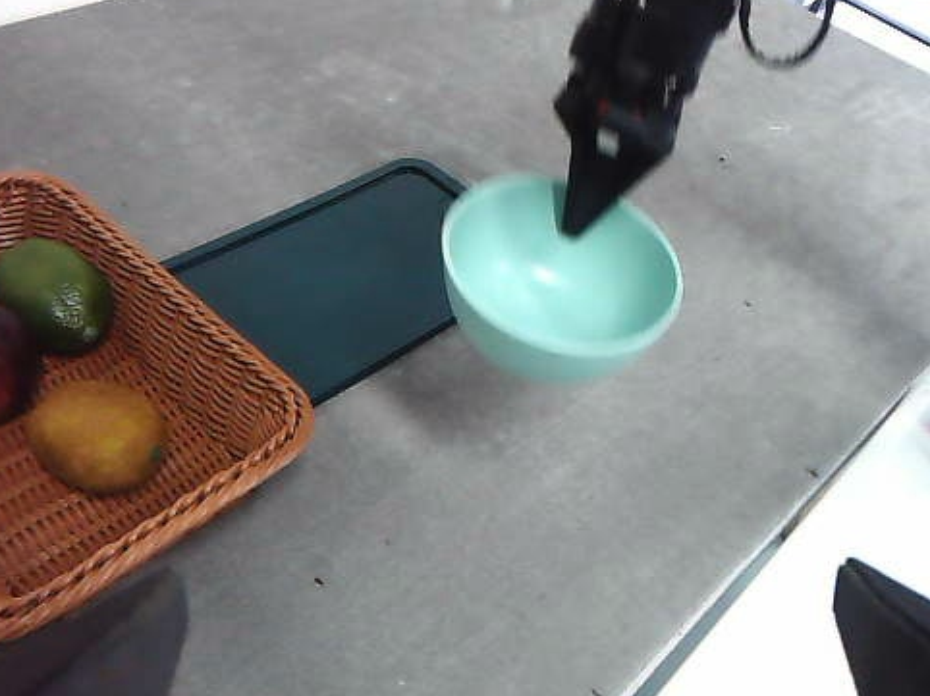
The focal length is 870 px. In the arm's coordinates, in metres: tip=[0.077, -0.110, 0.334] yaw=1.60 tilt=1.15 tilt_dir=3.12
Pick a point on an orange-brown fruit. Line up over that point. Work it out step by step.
Orange-brown fruit: pixel (97, 436)
Where the gripper would land: below the image
Gap right in the image ≈ -0.185 m
Gap up in the image ≈ 0.230 m
Image right, in the arm's axes = (cos(yaw), sin(yaw)) = (cos(1.60), sin(1.60)) = (-0.029, 1.000)
Image up, in the arm's axes = (-sin(yaw), cos(yaw)) = (-1.000, -0.029)
Move = gap right × image right + gap up × image up = -0.185 × (-0.029, 1.000) + 0.230 × (-1.000, -0.029) = (-0.225, -0.192) m
New position = tip + move = (0.077, -0.110) + (-0.225, -0.192) = (-0.148, -0.302) m
Length of the move = √((-0.225)² + (-0.192)²) = 0.296 m
Lined up before moving (within 0.02 m)? 0.296 ≥ 0.02, so no
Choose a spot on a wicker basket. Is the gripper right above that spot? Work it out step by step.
Wicker basket: pixel (174, 513)
Where the gripper would land: below the image
Gap right in the image ≈ -0.136 m
Gap up in the image ≈ 0.183 m
Image right, in the arm's axes = (cos(yaw), sin(yaw)) = (cos(1.60), sin(1.60)) = (-0.029, 1.000)
Image up, in the arm's axes = (-sin(yaw), cos(yaw)) = (-1.000, -0.029)
Move = gap right × image right + gap up × image up = -0.136 × (-0.029, 1.000) + 0.183 × (-1.000, -0.029) = (-0.179, -0.141) m
New position = tip + move = (0.077, -0.110) + (-0.179, -0.141) = (-0.102, -0.251) m
Length of the move = √((-0.179)² + (-0.141)²) = 0.228 m
Lined up (within 0.02 m)? 0.228 ≥ 0.02, so no
